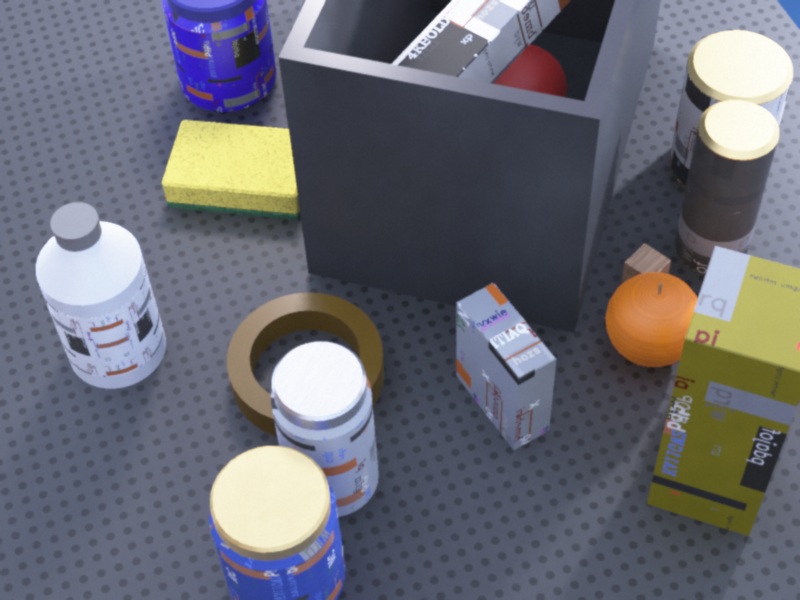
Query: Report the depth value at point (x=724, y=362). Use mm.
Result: It's about 780 millimetres away.
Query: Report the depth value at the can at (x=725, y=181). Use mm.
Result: It's about 952 millimetres away.
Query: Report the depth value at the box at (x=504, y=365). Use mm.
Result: It's about 898 millimetres away.
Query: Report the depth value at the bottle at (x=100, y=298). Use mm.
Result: It's about 918 millimetres away.
